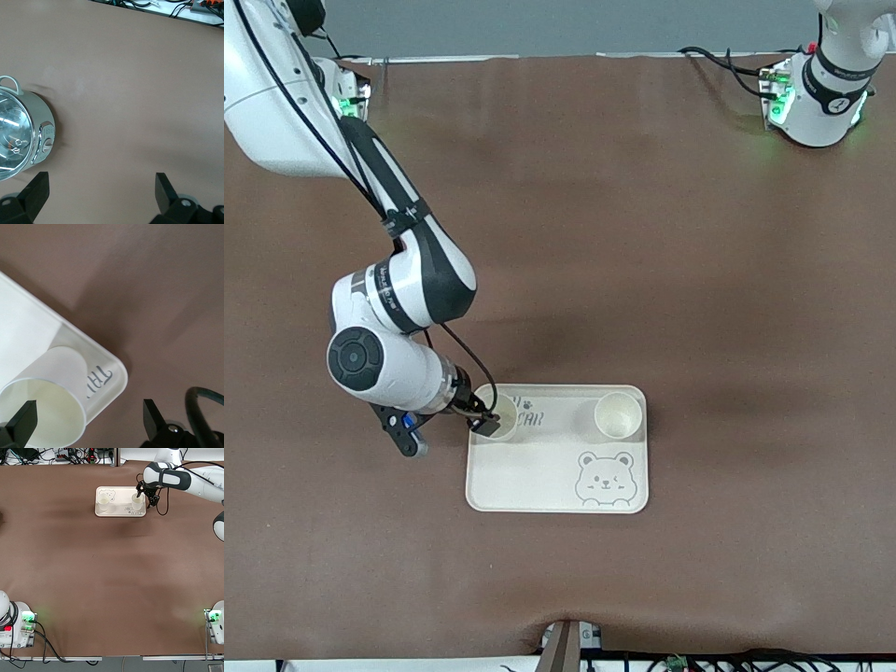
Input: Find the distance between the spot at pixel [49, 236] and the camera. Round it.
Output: 17 cm
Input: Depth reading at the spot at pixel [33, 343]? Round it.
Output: 21 cm
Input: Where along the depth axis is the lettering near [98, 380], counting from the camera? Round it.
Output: 23 cm
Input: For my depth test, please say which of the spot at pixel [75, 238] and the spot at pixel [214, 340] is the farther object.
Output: the spot at pixel [214, 340]
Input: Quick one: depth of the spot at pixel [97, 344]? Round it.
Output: 21 cm
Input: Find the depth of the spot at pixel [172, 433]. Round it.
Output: 10 cm
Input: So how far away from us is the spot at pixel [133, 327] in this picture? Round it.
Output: 21 cm
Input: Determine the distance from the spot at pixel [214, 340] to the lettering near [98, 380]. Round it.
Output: 14 cm
